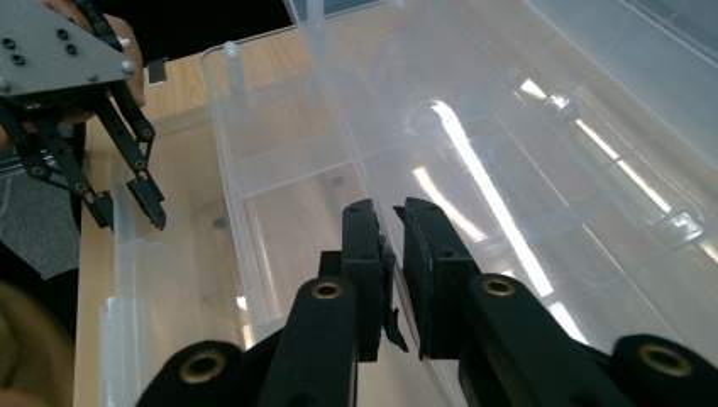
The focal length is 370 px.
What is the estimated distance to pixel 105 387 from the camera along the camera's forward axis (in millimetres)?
181

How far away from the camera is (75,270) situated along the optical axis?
437 mm

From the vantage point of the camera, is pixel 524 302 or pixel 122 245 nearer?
pixel 524 302

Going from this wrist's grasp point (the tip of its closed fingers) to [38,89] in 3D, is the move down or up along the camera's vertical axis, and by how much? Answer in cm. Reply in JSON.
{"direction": "up", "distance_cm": 6.3}

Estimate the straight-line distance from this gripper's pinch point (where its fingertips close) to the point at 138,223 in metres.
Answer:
0.210

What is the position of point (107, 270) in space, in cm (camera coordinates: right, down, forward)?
(-22.4, 6.0, 32.7)

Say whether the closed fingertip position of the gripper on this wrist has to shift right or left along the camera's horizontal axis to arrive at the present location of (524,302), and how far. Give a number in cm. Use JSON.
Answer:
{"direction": "right", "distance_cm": 2.0}

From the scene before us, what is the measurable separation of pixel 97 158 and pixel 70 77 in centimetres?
25.9

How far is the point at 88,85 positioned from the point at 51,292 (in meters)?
0.337

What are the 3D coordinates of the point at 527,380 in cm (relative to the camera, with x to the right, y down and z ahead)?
(2.2, 2.3, 4.7)

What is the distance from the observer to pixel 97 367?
11.10 inches

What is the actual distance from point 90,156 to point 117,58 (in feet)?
0.888

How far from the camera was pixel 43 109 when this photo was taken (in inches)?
8.58

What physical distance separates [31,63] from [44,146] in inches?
2.62

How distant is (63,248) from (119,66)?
3.838 ft

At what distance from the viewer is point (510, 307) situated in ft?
0.202

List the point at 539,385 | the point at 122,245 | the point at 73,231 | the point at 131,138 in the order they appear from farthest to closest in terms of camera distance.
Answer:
the point at 73,231 > the point at 131,138 > the point at 122,245 > the point at 539,385

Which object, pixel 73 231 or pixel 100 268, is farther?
pixel 73 231

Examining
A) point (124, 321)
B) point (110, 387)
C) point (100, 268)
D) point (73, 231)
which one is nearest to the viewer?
point (110, 387)

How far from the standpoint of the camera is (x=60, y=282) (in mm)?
422

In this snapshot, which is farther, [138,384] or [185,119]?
[185,119]

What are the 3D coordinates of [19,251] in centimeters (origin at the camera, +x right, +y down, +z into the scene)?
(-100.1, 14.3, 108.0)

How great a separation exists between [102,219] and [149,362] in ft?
0.327

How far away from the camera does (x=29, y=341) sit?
12.55 inches

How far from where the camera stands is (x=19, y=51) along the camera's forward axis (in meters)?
0.175

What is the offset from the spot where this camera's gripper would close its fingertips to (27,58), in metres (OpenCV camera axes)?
(-0.168, -0.076, 0.064)

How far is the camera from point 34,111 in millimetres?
216
